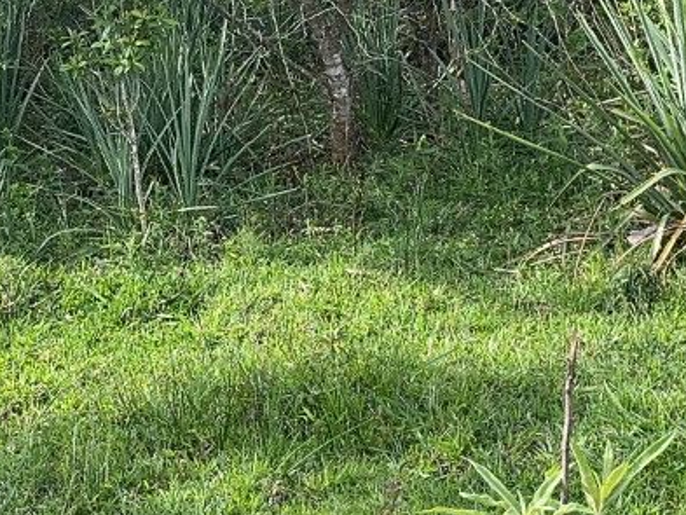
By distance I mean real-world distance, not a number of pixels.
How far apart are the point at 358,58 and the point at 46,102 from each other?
1573 mm

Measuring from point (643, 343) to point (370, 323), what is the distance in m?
0.86

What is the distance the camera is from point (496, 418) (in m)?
4.09

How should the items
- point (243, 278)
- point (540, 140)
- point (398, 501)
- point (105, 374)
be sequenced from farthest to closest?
point (540, 140) → point (243, 278) → point (105, 374) → point (398, 501)

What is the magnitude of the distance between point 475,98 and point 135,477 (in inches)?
142

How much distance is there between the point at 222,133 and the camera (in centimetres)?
662

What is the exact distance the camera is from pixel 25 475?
385 centimetres

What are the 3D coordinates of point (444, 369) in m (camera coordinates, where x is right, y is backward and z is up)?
(0.28, -4.42, -0.32)

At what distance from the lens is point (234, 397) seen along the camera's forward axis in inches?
168

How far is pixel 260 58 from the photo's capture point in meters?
7.18

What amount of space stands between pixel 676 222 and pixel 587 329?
0.81 meters

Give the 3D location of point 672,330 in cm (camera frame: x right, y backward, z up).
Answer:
(98, -471, -21)

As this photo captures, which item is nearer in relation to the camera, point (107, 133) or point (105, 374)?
point (105, 374)

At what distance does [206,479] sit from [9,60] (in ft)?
12.4

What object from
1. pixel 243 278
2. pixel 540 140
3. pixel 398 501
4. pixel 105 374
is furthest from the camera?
pixel 540 140

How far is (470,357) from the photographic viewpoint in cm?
453

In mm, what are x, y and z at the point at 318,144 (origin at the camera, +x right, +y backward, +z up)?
(-119, -6947, 532)

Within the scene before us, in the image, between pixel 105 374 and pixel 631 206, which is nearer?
pixel 105 374

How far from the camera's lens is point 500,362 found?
176 inches

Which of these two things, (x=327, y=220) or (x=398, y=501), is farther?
(x=327, y=220)

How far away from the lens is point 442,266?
554 cm

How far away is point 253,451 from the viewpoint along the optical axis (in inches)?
156

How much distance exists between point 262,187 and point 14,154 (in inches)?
46.8
